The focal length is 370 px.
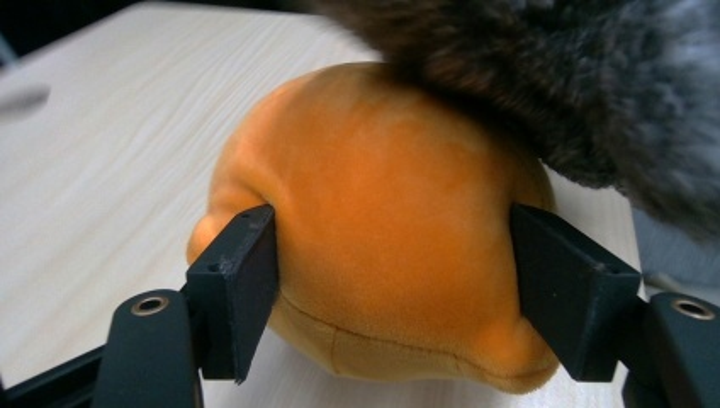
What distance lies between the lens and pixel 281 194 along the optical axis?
92 millimetres

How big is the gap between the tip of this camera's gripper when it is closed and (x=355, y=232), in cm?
2.9

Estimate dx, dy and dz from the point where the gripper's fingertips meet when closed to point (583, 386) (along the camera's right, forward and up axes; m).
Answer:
(0.083, 0.040, -0.070)

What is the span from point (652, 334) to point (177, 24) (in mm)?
538

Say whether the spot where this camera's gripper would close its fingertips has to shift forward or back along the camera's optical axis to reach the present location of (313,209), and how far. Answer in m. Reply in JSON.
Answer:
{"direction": "back", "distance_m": 0.024}

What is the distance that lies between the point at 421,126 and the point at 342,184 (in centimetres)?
2.3

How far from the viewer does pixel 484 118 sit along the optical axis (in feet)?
0.29

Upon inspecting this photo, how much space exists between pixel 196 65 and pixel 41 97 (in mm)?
146

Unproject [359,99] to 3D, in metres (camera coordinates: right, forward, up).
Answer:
(0.000, 0.090, 0.025)

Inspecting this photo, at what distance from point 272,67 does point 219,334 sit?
0.34 meters

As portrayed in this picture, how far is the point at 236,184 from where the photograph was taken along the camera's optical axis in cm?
9.9

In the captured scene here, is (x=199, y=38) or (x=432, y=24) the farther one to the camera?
(x=199, y=38)

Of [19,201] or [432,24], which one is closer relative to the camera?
[432,24]

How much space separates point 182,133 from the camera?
0.30 m

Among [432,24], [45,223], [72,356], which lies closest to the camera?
[432,24]

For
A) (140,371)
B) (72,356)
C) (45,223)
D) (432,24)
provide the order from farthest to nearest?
1. (45,223)
2. (72,356)
3. (432,24)
4. (140,371)

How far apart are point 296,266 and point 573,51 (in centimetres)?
7.7

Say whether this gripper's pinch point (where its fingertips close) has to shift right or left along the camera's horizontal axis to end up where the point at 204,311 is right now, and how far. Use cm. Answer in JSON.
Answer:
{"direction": "left", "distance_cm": 3.9}

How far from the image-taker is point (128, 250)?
217 mm

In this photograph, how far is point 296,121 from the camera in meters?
0.09

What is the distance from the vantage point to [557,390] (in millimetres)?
153

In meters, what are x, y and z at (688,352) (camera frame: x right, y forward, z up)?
(0.047, 0.052, -0.021)

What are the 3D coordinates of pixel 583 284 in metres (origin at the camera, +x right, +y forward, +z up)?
(0.042, 0.068, -0.015)

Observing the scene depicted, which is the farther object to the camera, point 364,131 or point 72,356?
point 72,356

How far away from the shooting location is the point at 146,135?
0.973 ft

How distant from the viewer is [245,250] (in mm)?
74
